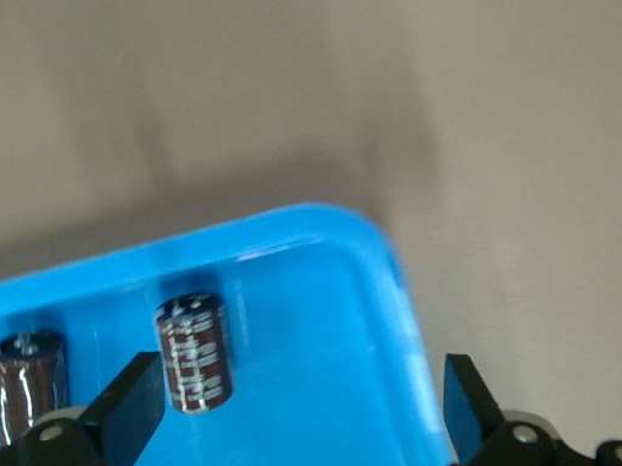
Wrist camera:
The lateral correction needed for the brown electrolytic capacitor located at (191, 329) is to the left.
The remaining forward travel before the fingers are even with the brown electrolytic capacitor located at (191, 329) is 3.8 cm.
